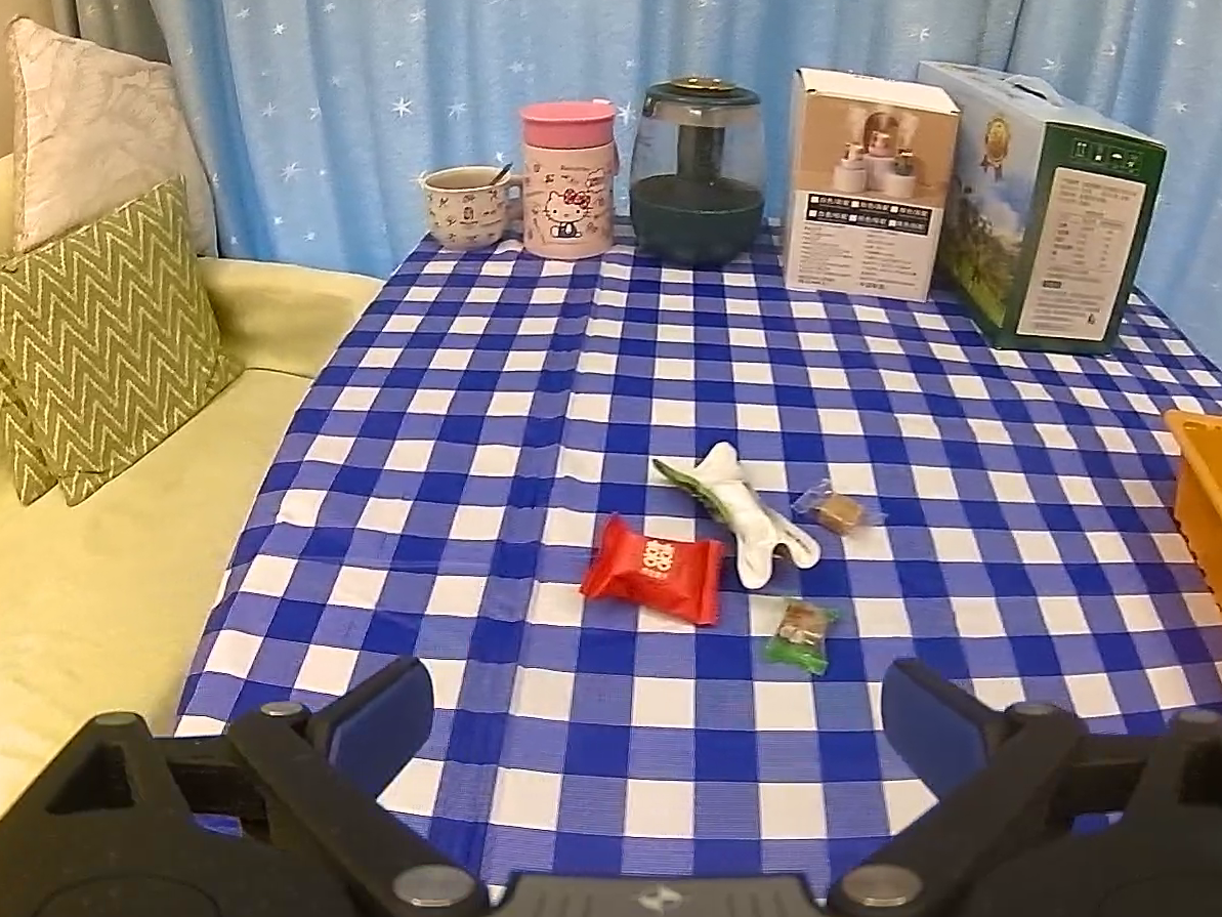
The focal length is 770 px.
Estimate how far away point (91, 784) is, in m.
0.070
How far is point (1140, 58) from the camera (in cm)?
67.6
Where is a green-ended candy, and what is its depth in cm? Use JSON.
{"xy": [798, 635], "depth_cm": 35.6}
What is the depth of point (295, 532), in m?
0.407
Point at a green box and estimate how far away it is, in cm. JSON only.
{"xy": [1052, 238], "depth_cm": 52.9}
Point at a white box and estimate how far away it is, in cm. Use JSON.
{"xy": [871, 186], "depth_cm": 59.5}
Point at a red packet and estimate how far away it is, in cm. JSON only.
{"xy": [651, 571], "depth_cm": 37.0}
